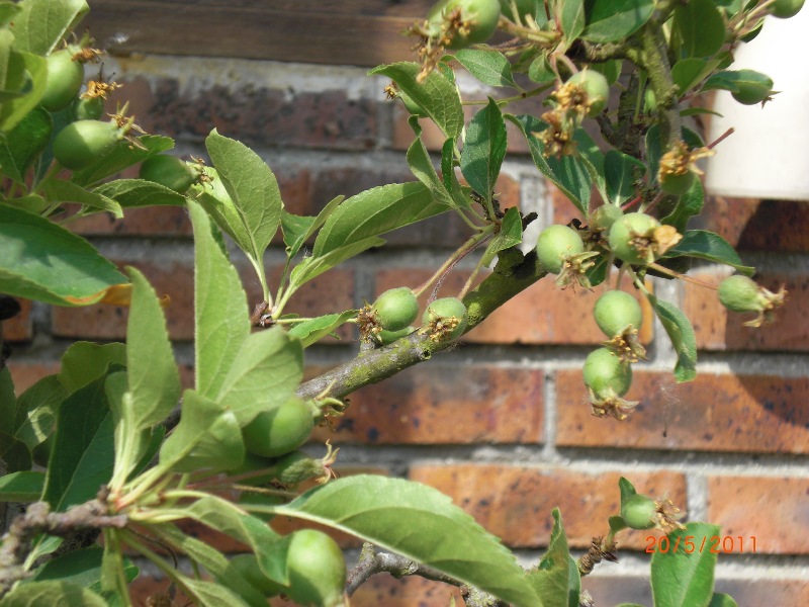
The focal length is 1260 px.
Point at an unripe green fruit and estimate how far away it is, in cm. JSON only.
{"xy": [279, 429], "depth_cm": 48.6}
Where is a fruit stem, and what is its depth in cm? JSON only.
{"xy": [455, 258], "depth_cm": 61.4}
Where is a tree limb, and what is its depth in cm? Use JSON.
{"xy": [423, 344], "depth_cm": 60.3}
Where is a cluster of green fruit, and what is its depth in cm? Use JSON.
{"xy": [406, 313], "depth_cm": 61.2}
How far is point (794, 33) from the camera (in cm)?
103.7
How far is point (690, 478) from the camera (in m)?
1.10
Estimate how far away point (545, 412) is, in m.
1.08
